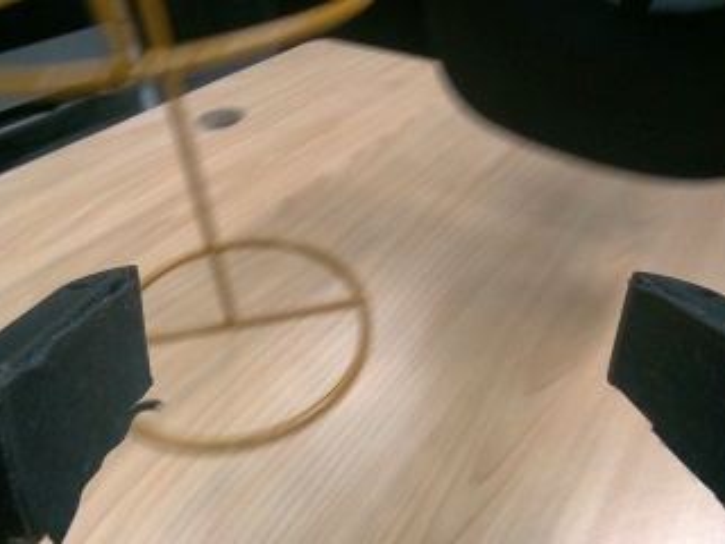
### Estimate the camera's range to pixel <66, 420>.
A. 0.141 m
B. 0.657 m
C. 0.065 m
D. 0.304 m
C. 0.065 m

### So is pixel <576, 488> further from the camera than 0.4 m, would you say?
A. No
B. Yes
A. No

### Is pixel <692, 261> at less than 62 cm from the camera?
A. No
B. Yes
B. Yes

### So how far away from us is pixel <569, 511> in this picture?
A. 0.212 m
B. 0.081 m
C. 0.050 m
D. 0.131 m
A. 0.212 m

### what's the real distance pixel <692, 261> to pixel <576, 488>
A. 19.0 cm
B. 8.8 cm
A. 19.0 cm

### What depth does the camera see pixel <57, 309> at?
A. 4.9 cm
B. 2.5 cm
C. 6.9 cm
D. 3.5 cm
C. 6.9 cm

